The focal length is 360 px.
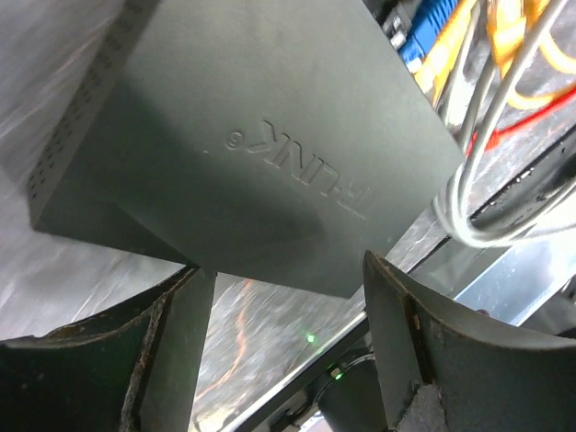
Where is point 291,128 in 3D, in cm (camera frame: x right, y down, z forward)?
(0.1, -2.9, 11.8)

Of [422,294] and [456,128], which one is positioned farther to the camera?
[456,128]

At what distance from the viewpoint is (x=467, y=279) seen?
0.37 metres

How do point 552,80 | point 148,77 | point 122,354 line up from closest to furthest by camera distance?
point 122,354
point 148,77
point 552,80

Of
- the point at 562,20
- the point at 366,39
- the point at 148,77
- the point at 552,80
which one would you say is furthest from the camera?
the point at 552,80

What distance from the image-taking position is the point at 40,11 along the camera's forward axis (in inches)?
3.47

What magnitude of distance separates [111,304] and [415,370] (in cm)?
12.3

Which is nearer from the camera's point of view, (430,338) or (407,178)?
(430,338)

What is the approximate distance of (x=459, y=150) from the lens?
0.581 ft

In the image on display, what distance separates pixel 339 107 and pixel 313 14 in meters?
0.03

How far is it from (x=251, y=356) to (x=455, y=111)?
0.20 metres

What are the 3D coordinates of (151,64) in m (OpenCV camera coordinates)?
(-0.033, -0.037, 0.087)

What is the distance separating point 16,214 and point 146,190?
0.144 feet

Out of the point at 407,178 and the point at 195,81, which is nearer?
the point at 195,81

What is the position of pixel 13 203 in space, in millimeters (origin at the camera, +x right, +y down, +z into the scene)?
(-83, -4, 109)

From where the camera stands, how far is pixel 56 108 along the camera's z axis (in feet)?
0.33

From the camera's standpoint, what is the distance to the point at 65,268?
130 millimetres

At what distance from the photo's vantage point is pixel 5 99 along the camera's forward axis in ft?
0.31

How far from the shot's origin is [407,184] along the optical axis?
170 millimetres

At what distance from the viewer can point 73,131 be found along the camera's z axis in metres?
0.09

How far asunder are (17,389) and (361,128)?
0.396 ft

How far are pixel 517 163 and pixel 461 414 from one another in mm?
285

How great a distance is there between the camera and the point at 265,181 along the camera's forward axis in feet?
0.41
